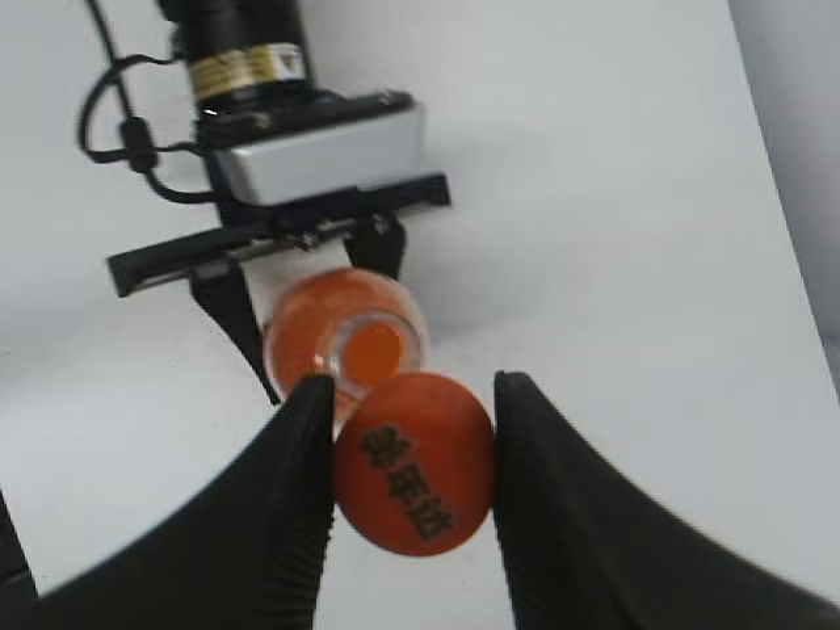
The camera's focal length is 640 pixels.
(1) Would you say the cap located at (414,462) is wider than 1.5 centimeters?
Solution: yes
